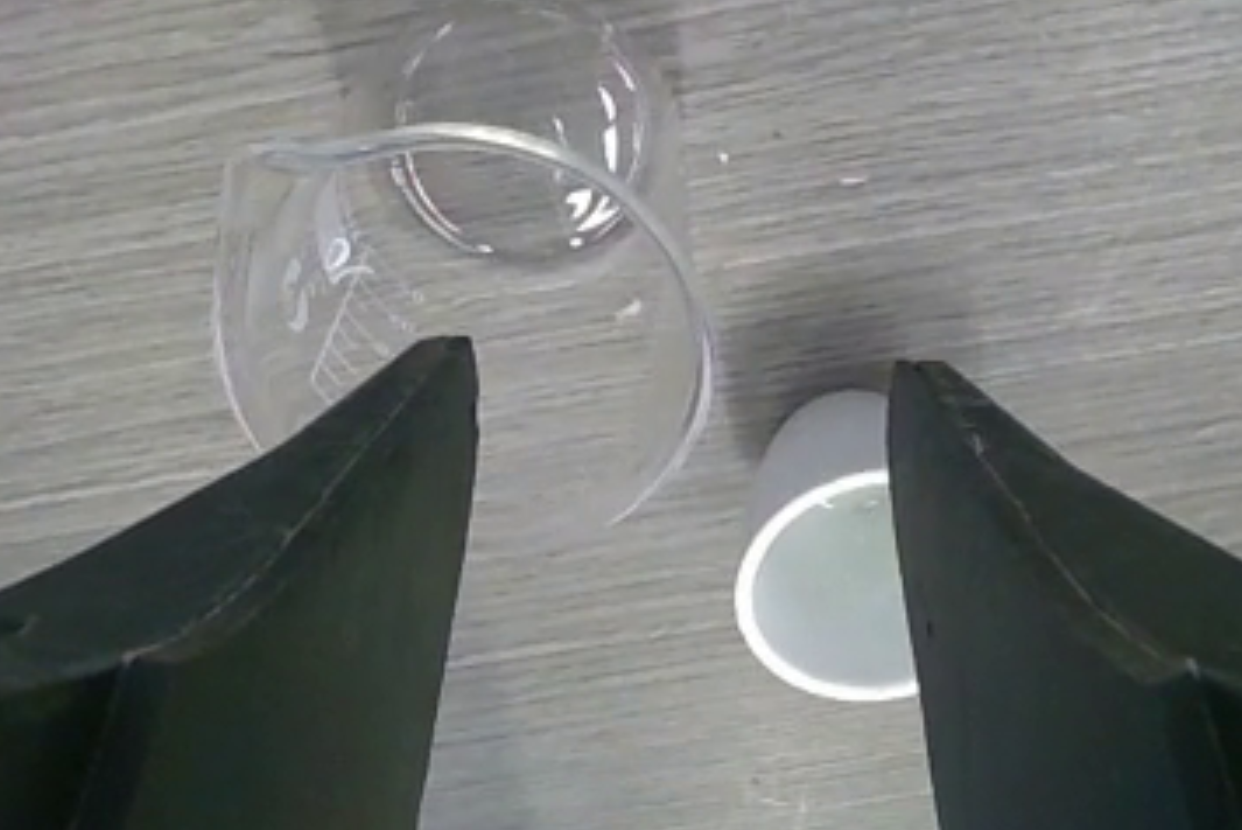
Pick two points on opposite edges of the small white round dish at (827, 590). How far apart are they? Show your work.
Real size ≈ 4.7 cm
Opposite edges: (801, 408), (831, 697)
Apparent size = sqrt((831 - 801)^2 + (697 - 408)^2) = 291 px
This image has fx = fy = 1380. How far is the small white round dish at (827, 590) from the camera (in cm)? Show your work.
Distance = focal length * real size / apparent size = 1380 * 4.7 / 291 = 22.3 cm
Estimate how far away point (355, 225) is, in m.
0.226
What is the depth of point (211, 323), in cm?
23.2
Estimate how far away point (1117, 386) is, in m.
0.245
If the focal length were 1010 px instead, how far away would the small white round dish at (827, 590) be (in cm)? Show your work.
Distance = focal length * real size / apparent size = 1010 * 4.7 / 291 = 16.3 cm
